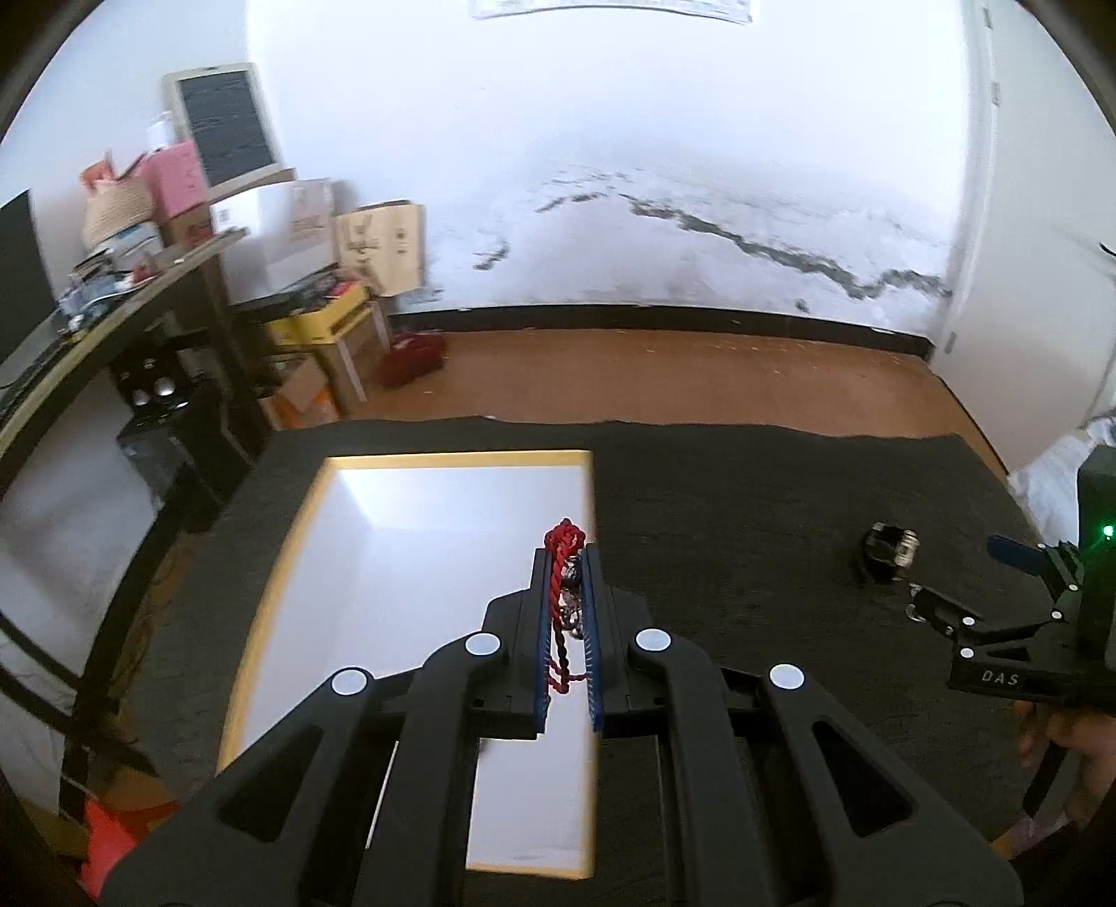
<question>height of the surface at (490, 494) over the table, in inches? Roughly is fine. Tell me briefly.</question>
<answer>Its height is 2 inches.</answer>
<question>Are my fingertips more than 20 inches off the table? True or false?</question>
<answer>False.</answer>
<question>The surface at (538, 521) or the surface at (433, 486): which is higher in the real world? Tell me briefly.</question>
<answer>It's the surface at (433, 486).</answer>
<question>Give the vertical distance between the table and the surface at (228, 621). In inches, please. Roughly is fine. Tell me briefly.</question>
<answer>It's 0 inches up.</answer>
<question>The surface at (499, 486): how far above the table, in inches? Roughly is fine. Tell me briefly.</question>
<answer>Its height is 3 inches.</answer>
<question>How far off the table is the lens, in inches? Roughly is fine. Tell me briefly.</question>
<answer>It's 14 inches up.</answer>
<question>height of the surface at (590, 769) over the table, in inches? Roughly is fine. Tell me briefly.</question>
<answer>It's 0 inches up.</answer>
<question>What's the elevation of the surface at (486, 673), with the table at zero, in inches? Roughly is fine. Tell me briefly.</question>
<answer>It's 11 inches up.</answer>
